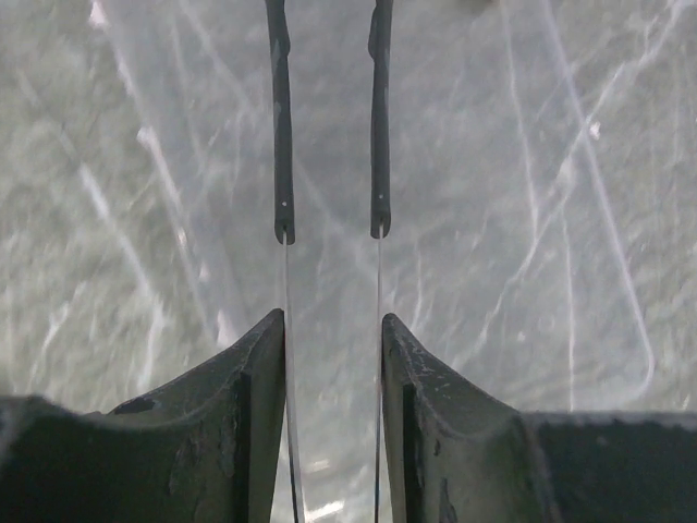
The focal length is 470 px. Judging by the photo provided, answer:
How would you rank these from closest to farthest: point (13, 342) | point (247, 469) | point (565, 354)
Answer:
point (247, 469) → point (13, 342) → point (565, 354)

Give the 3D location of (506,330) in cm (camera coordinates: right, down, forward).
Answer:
(9.8, 4.3, 29.0)

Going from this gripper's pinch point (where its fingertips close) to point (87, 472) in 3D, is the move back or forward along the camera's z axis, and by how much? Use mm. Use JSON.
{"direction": "back", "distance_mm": 107}

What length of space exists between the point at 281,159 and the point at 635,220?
0.230 metres

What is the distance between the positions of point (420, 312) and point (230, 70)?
0.595ft

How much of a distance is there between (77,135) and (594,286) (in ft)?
1.057

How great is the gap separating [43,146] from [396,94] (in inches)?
8.03

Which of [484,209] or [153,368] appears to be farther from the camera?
[484,209]

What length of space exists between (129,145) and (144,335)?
108 millimetres

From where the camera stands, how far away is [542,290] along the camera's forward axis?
293 mm

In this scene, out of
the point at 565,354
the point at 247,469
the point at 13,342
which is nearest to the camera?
the point at 247,469

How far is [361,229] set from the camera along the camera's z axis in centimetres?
28.1

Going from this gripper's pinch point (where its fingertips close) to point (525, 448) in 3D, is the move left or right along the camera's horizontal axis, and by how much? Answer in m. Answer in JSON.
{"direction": "right", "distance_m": 0.017}

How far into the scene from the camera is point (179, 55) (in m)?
0.271

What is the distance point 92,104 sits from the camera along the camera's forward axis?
0.265 metres

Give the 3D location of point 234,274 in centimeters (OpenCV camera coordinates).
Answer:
(-6.6, 0.7, 27.2)

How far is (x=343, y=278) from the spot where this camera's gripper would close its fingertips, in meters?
0.130

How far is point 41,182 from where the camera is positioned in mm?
261

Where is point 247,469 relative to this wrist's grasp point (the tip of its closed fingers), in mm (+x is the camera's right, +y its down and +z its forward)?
(-15, 20, -62)

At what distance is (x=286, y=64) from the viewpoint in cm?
27.7

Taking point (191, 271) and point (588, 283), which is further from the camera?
point (588, 283)

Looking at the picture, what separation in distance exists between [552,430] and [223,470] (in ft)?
0.187

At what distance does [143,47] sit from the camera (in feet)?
0.881

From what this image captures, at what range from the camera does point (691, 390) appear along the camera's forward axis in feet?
0.996

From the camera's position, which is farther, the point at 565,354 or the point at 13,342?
the point at 565,354

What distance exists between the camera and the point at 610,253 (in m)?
0.299

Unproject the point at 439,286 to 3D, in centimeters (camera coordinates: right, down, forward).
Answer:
(5.5, 1.5, 28.6)
